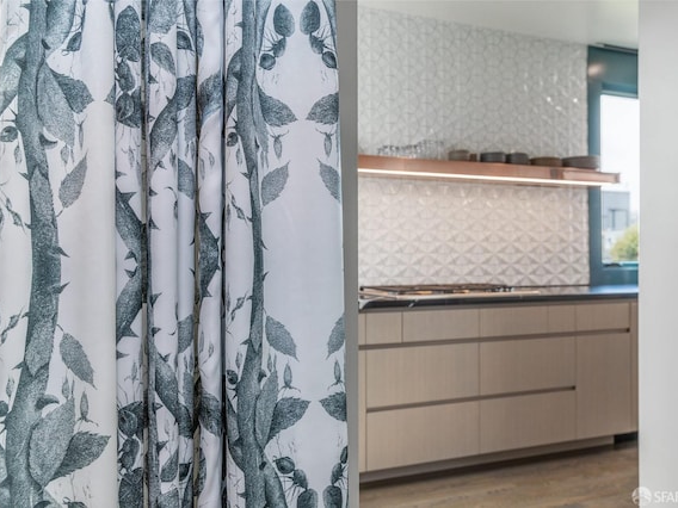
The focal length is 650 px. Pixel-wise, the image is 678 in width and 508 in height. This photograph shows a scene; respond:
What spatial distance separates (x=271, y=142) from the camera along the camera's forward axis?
1044 millimetres

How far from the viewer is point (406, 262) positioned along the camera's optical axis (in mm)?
3708

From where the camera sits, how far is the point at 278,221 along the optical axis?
3.43 feet

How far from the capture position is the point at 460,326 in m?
3.21

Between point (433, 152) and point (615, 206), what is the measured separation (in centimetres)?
147

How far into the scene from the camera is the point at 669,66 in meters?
1.63

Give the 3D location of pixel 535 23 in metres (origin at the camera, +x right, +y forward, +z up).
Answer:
(1.18, 3.93, 1.39)

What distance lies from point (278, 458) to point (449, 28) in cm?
339

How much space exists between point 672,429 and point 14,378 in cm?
149

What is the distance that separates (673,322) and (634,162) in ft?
10.5

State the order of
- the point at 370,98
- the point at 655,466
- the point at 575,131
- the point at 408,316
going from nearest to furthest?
the point at 655,466, the point at 408,316, the point at 370,98, the point at 575,131

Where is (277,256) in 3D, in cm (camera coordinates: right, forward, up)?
(-10, 105, 0)

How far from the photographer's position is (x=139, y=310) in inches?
38.9

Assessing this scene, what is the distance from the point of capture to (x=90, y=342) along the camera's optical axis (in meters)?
0.94

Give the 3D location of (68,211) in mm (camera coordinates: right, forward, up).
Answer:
(-390, 932, 61)

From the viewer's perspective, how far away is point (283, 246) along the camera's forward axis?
1.05 metres

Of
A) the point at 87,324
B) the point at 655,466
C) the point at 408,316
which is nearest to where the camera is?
the point at 87,324

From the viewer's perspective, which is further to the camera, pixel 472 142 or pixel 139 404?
pixel 472 142

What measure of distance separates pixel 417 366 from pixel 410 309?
0.91ft

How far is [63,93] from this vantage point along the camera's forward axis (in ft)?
3.09

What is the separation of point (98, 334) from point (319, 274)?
13.7 inches

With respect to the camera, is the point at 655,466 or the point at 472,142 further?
the point at 472,142
